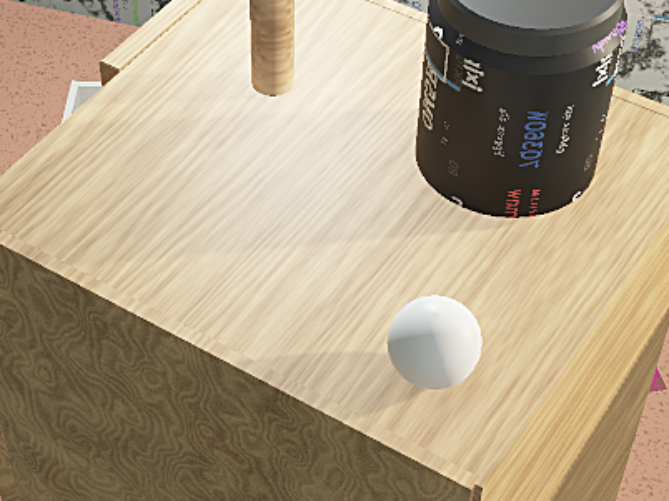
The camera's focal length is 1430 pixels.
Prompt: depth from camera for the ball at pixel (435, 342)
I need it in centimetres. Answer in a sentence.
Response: It's roughly 59.0 cm from the lens.

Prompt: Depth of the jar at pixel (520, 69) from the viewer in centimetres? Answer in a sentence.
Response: Its depth is about 62.1 cm.

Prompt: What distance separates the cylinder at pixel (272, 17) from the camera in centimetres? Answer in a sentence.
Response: That's 71.2 cm.

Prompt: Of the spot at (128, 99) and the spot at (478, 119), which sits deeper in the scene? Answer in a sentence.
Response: It's the spot at (128, 99).

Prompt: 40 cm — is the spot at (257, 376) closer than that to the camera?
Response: no

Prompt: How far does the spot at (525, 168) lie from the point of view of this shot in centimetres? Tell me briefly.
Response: About 66.0 cm.

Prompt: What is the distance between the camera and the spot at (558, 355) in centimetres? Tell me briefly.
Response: Somewhere near 63.3 cm.

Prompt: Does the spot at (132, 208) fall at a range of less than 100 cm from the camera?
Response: yes

